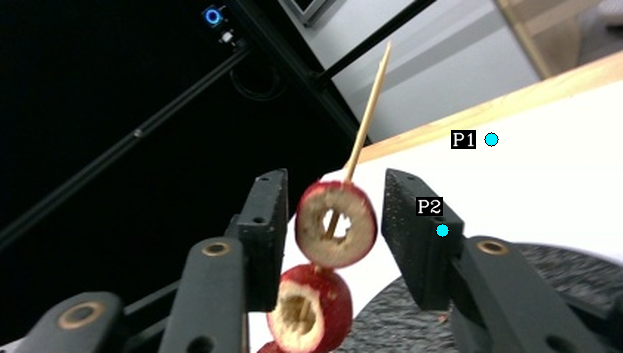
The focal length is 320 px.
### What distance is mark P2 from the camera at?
~7.4 cm

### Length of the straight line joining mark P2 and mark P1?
~31.5 cm

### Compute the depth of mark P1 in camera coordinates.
~34.0 cm

